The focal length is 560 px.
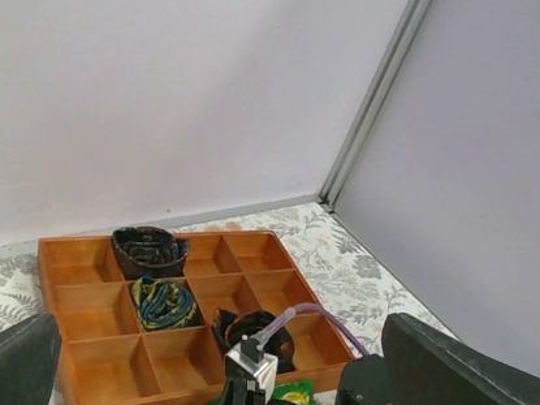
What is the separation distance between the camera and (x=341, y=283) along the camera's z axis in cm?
89.0

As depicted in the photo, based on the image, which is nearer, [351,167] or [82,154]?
[82,154]

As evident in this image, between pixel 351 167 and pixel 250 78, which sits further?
pixel 351 167

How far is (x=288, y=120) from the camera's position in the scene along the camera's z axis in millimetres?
933

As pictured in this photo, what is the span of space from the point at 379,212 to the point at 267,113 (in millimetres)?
306

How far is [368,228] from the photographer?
3.526 feet

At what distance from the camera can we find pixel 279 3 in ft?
2.55

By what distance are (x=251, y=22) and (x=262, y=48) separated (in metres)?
0.05

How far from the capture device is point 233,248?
0.83 meters

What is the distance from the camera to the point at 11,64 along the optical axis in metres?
0.60

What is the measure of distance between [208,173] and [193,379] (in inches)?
14.10

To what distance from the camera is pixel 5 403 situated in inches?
4.16

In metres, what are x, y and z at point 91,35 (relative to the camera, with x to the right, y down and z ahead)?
(-0.204, -0.188, 0.638)

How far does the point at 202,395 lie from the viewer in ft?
1.92

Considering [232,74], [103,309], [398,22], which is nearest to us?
[103,309]

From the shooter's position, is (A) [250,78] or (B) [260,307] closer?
(B) [260,307]

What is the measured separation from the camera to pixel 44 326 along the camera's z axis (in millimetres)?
132

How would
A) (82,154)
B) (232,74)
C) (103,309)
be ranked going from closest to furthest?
(103,309) < (82,154) < (232,74)

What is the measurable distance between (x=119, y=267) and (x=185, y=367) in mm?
151

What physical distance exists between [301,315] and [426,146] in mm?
394

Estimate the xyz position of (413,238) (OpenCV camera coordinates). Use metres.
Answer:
(0.249, 0.066, 1.001)

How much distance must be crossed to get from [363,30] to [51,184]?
1.739 feet

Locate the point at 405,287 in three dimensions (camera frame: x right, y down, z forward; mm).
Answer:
(222, 141, 936)
